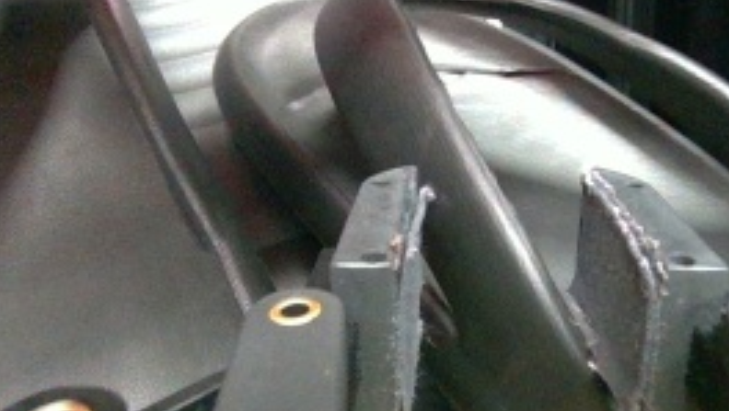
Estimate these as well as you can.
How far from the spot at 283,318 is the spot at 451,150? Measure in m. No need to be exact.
0.05 m

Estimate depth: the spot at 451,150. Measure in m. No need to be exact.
0.11 m

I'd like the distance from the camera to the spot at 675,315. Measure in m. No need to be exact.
0.07 m

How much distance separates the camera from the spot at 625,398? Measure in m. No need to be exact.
0.07 m

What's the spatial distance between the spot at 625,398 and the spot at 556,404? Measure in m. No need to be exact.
0.01 m

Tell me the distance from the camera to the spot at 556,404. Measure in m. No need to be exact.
0.08 m

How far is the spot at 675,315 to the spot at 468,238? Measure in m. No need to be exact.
0.04 m

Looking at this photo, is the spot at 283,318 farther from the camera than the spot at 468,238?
No

